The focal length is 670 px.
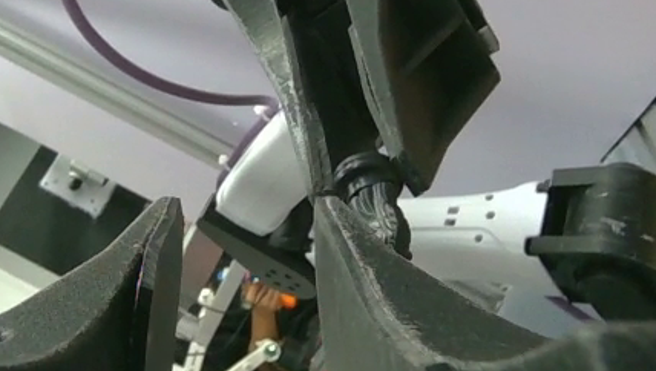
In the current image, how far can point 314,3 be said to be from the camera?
219mm

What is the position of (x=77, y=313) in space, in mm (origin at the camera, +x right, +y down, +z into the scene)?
(-31, 16, 80)

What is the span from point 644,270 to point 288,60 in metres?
0.297

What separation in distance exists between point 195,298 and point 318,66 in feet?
3.830

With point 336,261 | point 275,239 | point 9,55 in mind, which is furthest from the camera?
point 9,55

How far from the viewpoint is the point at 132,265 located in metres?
0.098

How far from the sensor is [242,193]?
0.511 meters

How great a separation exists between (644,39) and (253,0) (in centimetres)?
56.5

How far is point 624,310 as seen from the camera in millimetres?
429

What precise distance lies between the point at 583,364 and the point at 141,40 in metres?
0.765

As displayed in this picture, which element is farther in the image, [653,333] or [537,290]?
[537,290]

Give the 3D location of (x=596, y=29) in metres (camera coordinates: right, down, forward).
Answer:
(0.259, -0.152, 0.668)

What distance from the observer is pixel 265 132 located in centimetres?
45.3

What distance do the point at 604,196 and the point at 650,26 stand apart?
31.1cm

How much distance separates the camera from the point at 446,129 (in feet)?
0.659

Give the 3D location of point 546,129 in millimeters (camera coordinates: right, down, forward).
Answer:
(228, -60, 731)

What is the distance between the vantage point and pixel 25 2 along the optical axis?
0.740 m

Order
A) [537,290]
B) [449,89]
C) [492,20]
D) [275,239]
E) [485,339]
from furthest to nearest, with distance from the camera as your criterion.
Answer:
[492,20]
[275,239]
[537,290]
[449,89]
[485,339]

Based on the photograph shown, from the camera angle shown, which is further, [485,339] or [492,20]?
[492,20]

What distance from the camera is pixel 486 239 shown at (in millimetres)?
460

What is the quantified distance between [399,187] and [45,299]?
97 millimetres

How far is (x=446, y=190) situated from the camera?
79.4 centimetres

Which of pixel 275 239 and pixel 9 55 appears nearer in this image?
pixel 275 239
